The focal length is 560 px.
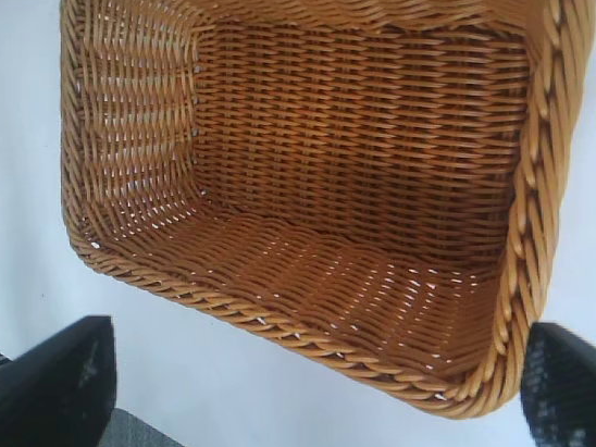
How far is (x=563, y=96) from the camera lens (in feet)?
0.58

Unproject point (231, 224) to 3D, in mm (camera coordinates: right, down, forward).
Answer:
(-43, 1, 363)

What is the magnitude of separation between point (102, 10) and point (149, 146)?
86 mm

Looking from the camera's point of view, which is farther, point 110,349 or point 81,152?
point 81,152

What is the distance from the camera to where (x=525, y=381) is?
120 mm

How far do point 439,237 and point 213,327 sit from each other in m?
0.19

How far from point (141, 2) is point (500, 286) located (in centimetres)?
26.7

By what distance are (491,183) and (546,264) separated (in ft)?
0.30

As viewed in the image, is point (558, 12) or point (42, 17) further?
point (42, 17)

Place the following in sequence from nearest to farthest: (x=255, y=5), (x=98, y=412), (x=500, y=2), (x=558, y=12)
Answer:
(x=98, y=412) < (x=558, y=12) < (x=500, y=2) < (x=255, y=5)

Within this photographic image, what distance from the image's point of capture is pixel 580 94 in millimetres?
179

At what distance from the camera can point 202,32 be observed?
0.36 metres

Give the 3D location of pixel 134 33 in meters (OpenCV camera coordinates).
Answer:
(-0.100, -0.117, 0.346)

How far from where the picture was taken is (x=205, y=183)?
0.38m

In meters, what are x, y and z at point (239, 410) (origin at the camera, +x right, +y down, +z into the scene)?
(-0.041, 0.132, 0.401)

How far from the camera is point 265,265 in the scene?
0.31 metres

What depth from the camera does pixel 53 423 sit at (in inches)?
3.86

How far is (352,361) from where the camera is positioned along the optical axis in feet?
0.78

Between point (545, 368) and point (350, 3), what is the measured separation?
217mm

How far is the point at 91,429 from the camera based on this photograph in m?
0.11

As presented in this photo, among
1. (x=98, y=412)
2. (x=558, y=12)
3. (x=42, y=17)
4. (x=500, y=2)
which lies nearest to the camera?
(x=98, y=412)

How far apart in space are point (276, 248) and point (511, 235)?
6.48 inches
